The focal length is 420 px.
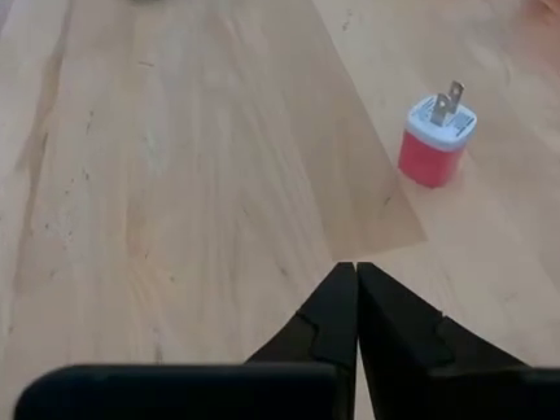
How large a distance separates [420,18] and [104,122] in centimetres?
24.2

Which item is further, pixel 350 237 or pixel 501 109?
pixel 501 109

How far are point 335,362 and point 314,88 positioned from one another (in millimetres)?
234

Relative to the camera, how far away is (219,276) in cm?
19.0

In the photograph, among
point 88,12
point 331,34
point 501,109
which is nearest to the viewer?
point 501,109

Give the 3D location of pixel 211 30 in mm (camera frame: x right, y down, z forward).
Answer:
(-50, -134, 317)

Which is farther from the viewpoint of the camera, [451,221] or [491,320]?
[451,221]

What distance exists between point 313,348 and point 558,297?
0.162 meters

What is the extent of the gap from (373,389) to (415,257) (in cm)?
11.6

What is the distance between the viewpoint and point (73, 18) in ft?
1.092

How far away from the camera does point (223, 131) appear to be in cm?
24.8

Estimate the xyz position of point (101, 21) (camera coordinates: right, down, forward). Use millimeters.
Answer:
(-135, -144, 329)

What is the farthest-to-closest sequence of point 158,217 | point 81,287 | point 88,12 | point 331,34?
point 88,12, point 331,34, point 158,217, point 81,287

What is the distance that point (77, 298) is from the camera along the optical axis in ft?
0.616

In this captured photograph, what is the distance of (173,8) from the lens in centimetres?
33.8

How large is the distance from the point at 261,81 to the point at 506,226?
0.566ft

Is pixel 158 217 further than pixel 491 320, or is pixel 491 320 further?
pixel 158 217

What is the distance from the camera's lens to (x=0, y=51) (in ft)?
1.013

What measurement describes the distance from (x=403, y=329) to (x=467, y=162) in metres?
0.183

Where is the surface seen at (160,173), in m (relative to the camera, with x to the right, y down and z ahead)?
(-0.064, -0.020, 0.231)

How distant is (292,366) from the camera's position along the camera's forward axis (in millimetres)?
36

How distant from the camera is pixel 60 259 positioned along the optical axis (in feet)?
0.657

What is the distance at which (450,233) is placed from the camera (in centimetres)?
19.7
